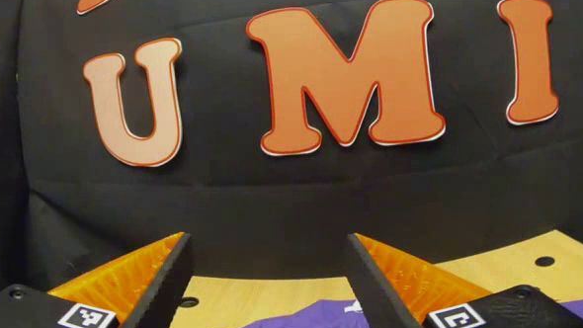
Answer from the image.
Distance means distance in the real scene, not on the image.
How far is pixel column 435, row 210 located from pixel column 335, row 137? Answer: Best guess: 0.302 metres.
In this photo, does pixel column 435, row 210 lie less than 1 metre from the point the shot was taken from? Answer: yes
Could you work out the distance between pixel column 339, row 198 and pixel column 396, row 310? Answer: About 0.621 metres.
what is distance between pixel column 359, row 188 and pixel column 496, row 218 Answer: 0.370 metres or so.
